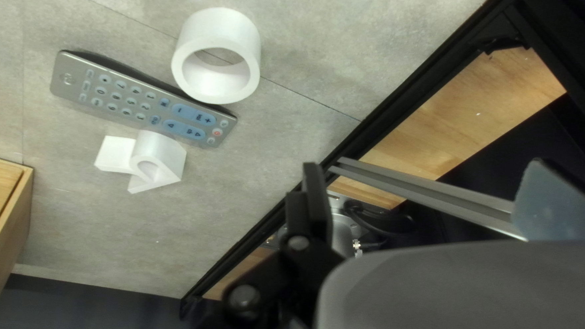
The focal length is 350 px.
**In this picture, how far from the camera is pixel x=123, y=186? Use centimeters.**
roughly 44.9 cm

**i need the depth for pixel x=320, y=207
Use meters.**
roughly 0.121 m

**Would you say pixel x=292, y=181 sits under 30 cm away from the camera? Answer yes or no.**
no

